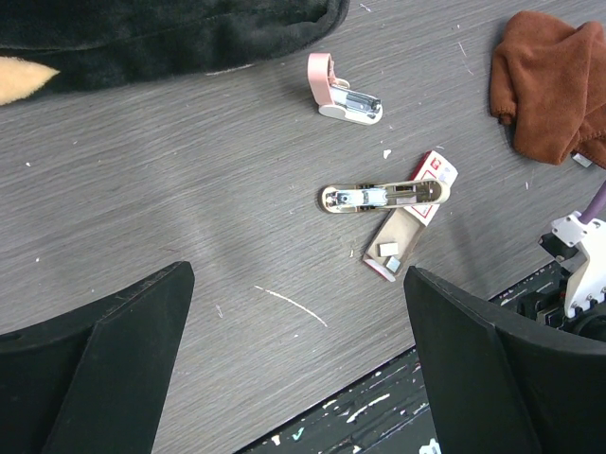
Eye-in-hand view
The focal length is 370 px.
So how far away from us is point [201, 15] in this picture?
[a] 262 millimetres
[b] 494 millimetres
Answer:
a
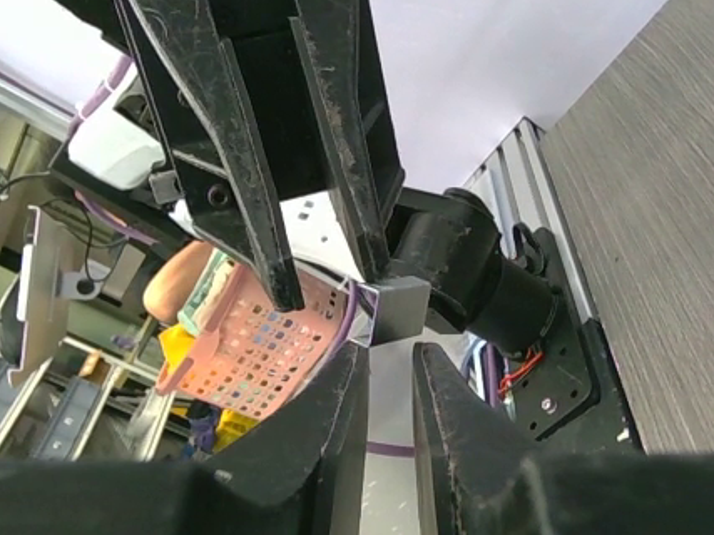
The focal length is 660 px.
So how far away from us is point [365, 273] in this picture?
[a] 145 millimetres
[b] 789 millimetres
[c] 255 millimetres
[d] 448 millimetres
Answer:
a
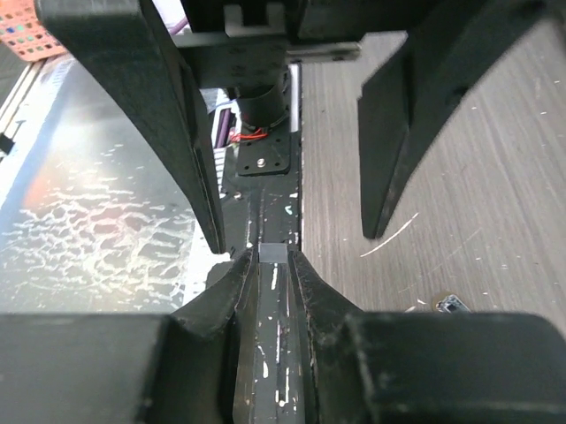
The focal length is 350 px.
So how far away from us is point [275, 173] in this picture?
[a] 442 millimetres
[b] 277 millimetres
Answer:
a
